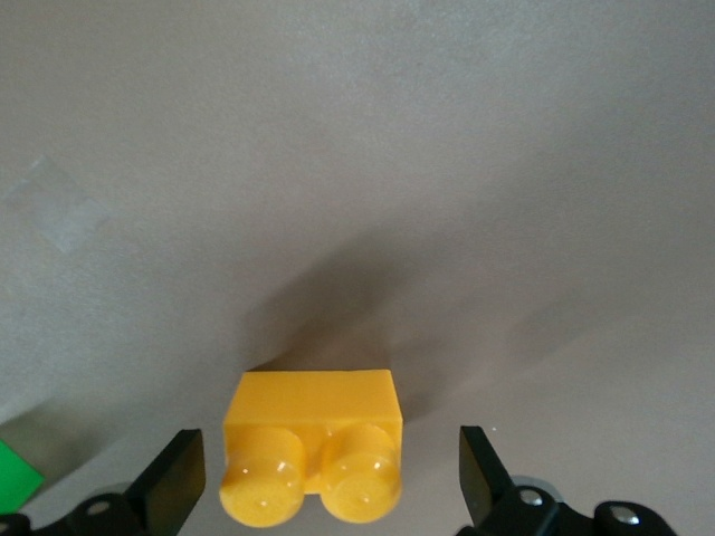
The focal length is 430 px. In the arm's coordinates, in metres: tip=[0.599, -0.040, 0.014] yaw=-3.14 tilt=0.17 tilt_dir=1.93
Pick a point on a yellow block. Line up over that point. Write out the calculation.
Yellow block: at (313, 430)
Spot straight below the gripper: (333, 436)
Error right in the image ~ -0.007 m
Error up in the image ~ 0.010 m
Image right, in the arm's axes = (cos(yaw), sin(yaw)) = (cos(-3.14), sin(-3.14)) = (-1.000, -0.002)
Image up, in the arm's axes = (-sin(yaw), cos(yaw)) = (0.002, -1.000)
Move = error right * image right + error up * image up = -0.007 * (-1.000, -0.002) + 0.010 * (0.002, -1.000) = (0.007, -0.010) m
Goal = tip + move = (0.599, -0.040) + (0.007, -0.010) = (0.606, -0.050) m
Length of the move = sqrt(0.007**2 + (-0.010)**2) = 0.012 m
Lined up before moving (within 0.02 m)? 0.012 < 0.02, so yes
